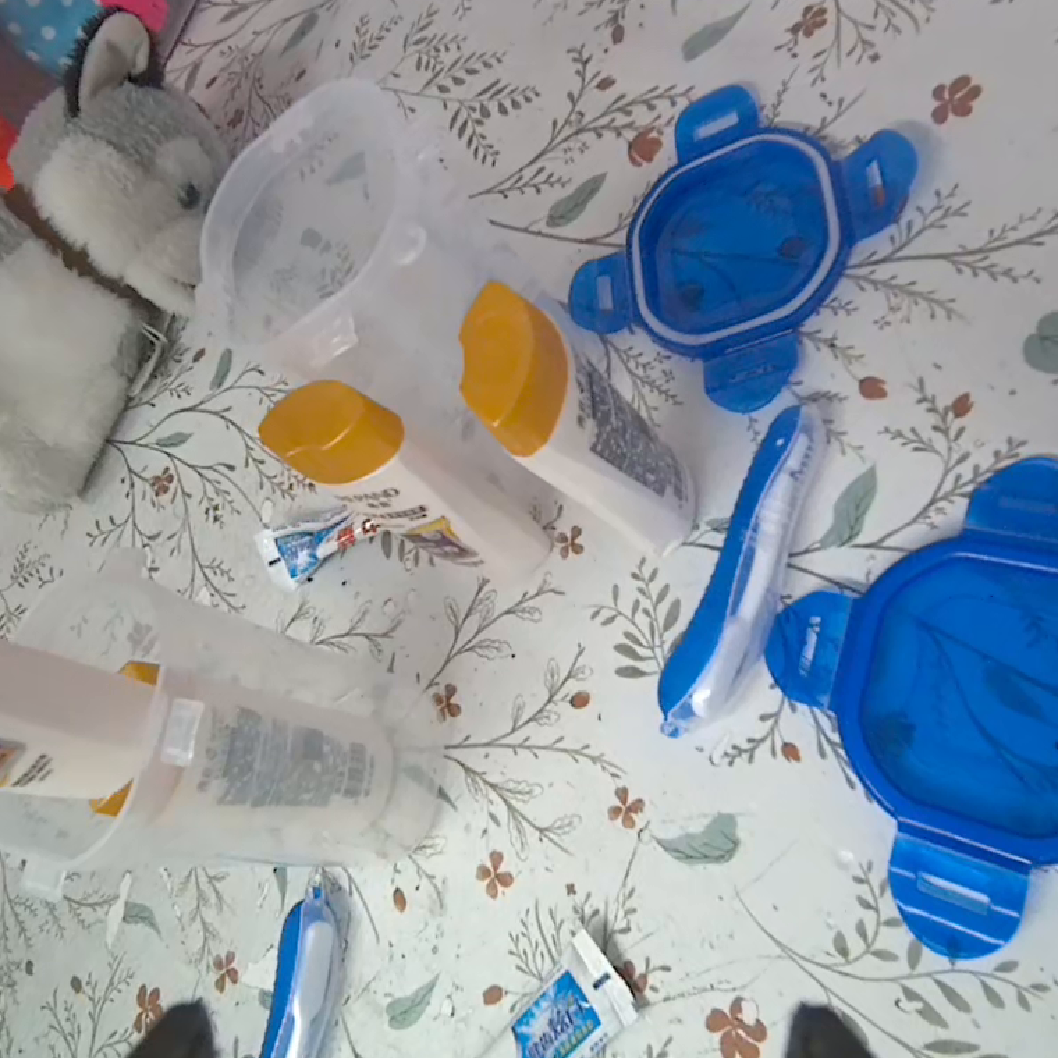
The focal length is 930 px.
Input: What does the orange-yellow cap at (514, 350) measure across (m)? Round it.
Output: 0.03 m
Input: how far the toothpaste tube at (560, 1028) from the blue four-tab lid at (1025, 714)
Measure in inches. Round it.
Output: 7 in
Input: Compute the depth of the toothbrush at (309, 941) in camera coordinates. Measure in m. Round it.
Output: 0.35 m
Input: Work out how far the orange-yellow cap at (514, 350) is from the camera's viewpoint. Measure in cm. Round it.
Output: 24 cm
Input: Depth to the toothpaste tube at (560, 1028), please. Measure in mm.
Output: 298 mm
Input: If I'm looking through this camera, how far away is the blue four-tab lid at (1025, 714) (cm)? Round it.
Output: 26 cm
